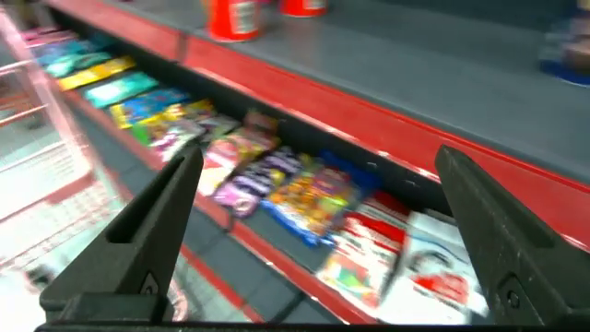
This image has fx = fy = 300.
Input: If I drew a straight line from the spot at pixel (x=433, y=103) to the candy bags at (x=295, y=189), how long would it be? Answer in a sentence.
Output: The spot at pixel (x=433, y=103) and the candy bags at (x=295, y=189) are 468 millimetres apart.
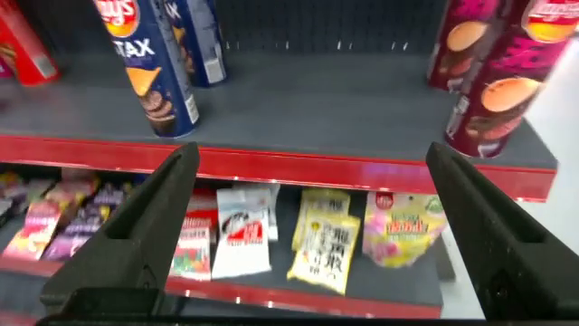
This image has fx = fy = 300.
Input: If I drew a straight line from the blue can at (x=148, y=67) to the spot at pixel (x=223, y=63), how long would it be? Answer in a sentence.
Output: The blue can at (x=148, y=67) and the spot at pixel (x=223, y=63) are 183 millimetres apart.
